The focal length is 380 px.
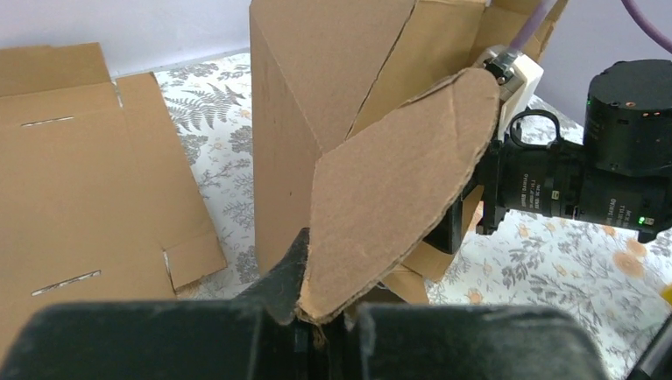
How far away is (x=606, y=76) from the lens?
24.2 centimetres

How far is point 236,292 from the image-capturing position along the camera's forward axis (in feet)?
1.27

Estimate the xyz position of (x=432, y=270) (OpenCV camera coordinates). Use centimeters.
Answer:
(10.5, 8.7, 41.2)

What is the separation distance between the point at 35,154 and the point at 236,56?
0.34 m

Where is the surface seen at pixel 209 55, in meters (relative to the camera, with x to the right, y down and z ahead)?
(-0.222, -0.236, 0.654)

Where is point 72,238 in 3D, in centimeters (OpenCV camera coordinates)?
(-27.9, 5.1, 38.9)

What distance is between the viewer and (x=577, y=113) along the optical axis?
2.354ft

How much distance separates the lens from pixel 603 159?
0.25 m

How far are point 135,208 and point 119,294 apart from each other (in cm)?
10.4

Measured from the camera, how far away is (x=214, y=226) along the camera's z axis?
0.43 m

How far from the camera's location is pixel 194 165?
487 millimetres

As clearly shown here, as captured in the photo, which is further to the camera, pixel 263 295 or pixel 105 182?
pixel 105 182

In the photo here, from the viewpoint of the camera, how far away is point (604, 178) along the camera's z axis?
10.60 inches

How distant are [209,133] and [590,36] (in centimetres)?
66.2

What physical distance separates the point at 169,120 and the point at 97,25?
17.7 centimetres

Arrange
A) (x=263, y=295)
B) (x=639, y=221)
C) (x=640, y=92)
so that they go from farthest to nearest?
(x=639, y=221) > (x=640, y=92) > (x=263, y=295)

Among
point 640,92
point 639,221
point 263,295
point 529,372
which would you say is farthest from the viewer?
point 639,221

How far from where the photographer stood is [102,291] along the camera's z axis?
36.0 cm

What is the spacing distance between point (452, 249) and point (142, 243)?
1.037 ft

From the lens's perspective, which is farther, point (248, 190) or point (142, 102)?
point (142, 102)

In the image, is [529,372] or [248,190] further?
[248,190]

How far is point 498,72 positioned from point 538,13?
0.150ft

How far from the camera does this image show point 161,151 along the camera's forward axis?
1.577 ft
